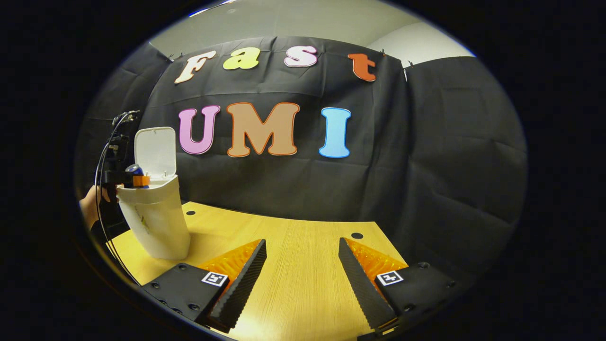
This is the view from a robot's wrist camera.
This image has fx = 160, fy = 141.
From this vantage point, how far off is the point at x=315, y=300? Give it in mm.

I'd say 288 millimeters.

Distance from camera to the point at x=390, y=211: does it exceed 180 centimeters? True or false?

false

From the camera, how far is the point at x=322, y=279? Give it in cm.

Around 37.4 centimeters.

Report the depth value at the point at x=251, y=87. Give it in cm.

65.5 centimeters from the camera.

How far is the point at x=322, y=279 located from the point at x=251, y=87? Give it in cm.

Just about 100.0 centimeters.

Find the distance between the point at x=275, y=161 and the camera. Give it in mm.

About 763 millimeters.

